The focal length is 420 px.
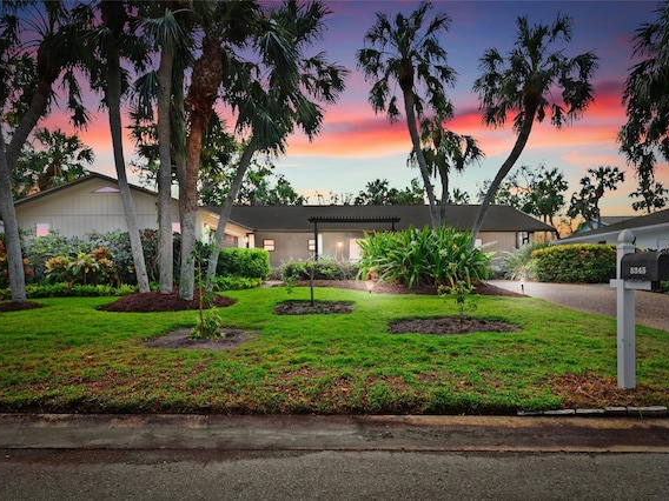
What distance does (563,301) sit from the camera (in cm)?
1031

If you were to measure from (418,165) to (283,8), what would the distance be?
7659 mm

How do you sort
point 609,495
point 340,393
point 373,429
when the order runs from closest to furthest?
1. point 609,495
2. point 373,429
3. point 340,393

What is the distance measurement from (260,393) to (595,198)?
49225 mm

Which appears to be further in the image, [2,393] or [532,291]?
[532,291]

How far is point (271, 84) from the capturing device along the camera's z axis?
1033cm

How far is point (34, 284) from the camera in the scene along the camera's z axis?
1247 centimetres

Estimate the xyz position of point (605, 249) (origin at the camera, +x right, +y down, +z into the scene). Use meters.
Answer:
(10.33, -0.02, 16.13)

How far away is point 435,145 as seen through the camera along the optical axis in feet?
57.0

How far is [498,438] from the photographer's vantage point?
305 cm

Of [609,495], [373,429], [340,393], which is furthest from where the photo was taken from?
[340,393]

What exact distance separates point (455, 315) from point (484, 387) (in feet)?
12.7

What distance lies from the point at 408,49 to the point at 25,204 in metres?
15.8

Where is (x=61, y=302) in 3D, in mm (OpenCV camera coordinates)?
(-6473, 1243, 9743)

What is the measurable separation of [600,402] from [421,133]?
15332mm

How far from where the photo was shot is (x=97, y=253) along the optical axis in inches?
488

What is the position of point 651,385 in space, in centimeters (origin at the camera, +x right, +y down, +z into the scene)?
(294, 125, 393)

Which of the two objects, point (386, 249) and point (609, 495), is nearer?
point (609, 495)

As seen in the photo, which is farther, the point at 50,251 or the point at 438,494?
the point at 50,251

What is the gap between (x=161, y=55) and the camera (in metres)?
8.95

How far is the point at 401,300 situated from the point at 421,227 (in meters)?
15.3

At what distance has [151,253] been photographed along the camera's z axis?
13219 mm

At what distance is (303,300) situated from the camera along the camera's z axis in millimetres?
9814
